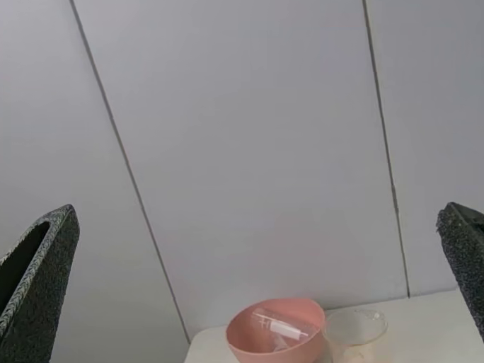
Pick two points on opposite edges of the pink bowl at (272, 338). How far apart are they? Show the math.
True size ≈ 13.8 cm
Opposite edges: (227, 341), (323, 336)
Apparent size = √((323 - 227)² + (341 - 336)²) = 96 px
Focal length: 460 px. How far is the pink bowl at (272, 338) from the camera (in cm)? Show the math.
Depth = focal length × true size / apparent size = 460 × 13.8 / 96 = 66.1 cm
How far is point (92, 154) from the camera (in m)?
0.739
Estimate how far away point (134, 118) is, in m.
0.708
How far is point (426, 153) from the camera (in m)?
0.677
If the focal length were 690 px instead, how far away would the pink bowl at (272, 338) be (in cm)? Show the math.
Depth = focal length × true size / apparent size = 690 × 13.8 / 96 = 99.2 cm
